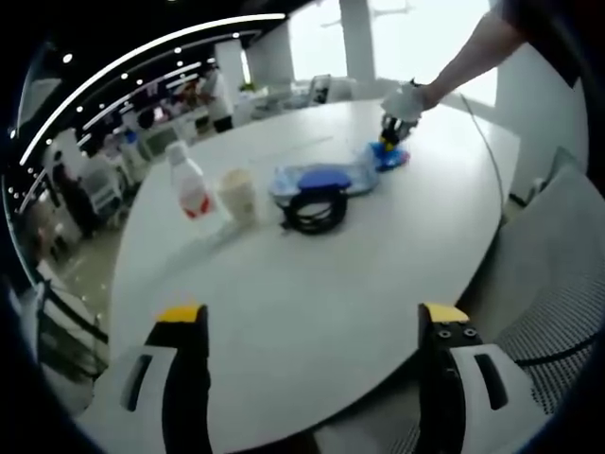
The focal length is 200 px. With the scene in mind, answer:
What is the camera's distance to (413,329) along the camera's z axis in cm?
18.2

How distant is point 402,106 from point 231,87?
208.01 inches

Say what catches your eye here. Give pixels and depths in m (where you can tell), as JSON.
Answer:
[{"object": "cup", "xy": [236, 197], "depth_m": 0.298}, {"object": "cable", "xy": [312, 210]}, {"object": "bag", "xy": [321, 180], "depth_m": 0.403}, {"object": "grey mesh chair", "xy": [558, 274]}, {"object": "red label", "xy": [196, 204], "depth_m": 0.260}, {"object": "blue pack", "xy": [388, 156], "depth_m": 0.441}]

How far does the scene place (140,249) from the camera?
0.326 m

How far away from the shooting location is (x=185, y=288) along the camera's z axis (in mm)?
252

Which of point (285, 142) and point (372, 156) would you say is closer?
point (372, 156)

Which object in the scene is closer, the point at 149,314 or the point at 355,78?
the point at 149,314

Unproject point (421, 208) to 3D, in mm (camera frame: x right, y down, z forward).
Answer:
(202, -28, 329)

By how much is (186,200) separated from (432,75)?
269.5 cm

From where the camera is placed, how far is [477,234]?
0.858 feet

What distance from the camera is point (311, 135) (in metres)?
0.676

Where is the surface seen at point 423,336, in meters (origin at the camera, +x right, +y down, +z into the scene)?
(0.056, 0.056, 0.077)

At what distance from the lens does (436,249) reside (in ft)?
0.848

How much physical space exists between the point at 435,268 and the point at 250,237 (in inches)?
11.31

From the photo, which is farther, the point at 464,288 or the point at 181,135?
the point at 181,135

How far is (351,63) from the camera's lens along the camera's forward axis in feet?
7.688

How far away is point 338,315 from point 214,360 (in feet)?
0.521

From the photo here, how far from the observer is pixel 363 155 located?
44.8cm
